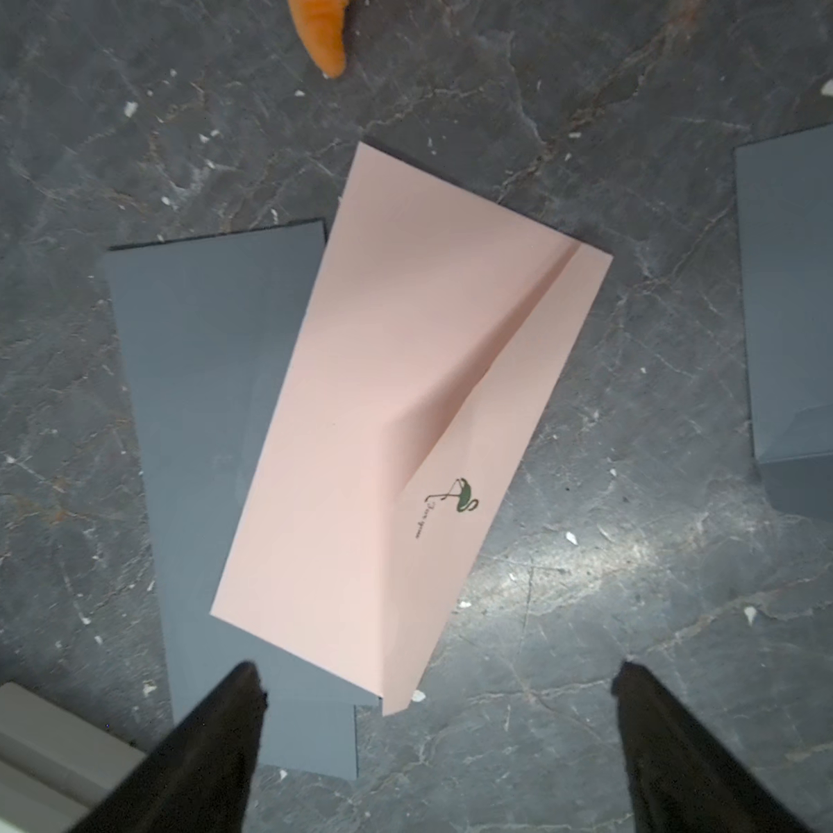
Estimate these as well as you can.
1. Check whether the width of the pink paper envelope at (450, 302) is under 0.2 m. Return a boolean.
True
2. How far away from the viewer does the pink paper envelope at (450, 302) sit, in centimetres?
19.5
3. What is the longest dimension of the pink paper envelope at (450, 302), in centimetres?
22.2
